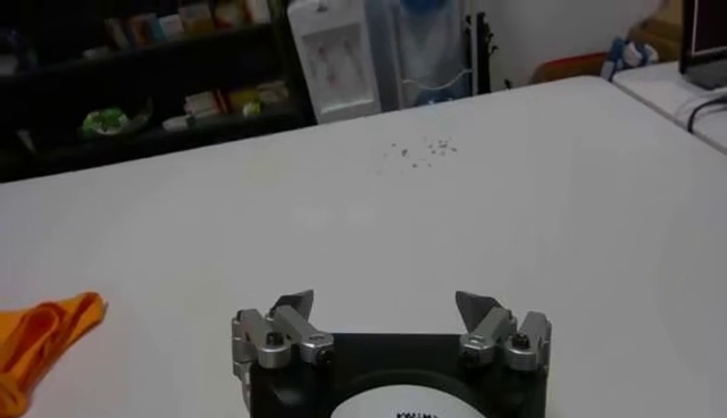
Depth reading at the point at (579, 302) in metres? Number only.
0.296
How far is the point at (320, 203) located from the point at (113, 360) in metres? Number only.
0.265
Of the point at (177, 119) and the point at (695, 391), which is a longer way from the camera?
point at (177, 119)
